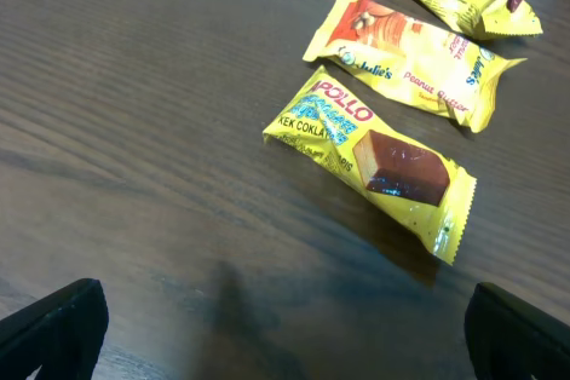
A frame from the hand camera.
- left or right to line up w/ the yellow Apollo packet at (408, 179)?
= right
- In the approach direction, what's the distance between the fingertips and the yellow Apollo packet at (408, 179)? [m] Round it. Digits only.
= 0.09
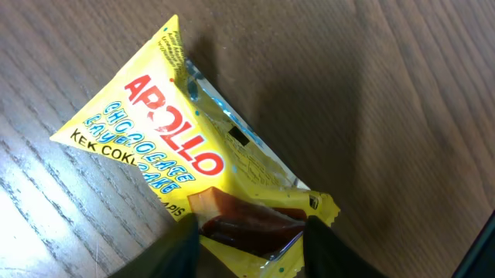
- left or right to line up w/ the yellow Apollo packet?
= left
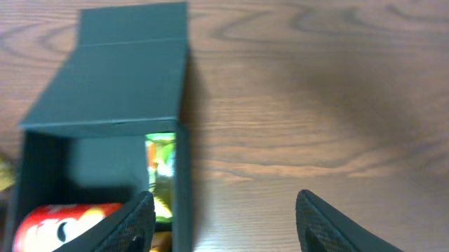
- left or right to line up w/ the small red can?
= left
